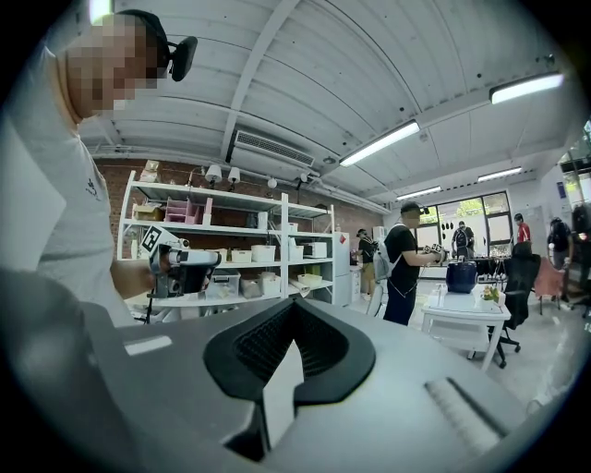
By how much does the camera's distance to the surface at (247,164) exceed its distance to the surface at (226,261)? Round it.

Roughly 0.6 m.

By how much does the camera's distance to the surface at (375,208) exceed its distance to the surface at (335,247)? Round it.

Roughly 1.8 m.

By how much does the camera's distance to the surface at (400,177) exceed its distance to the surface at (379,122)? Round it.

Roughly 1.4 m.

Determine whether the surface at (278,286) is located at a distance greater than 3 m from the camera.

No.

